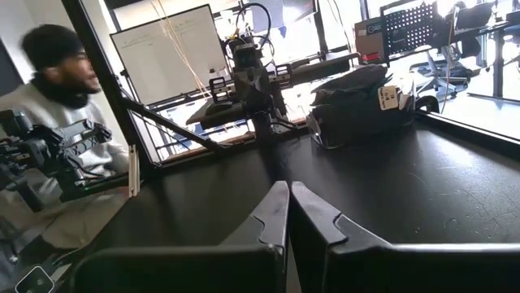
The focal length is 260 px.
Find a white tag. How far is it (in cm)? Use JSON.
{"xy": [388, 102], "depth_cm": 56.5}
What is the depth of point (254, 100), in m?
0.712
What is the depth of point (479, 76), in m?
2.603
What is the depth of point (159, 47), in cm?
314.5
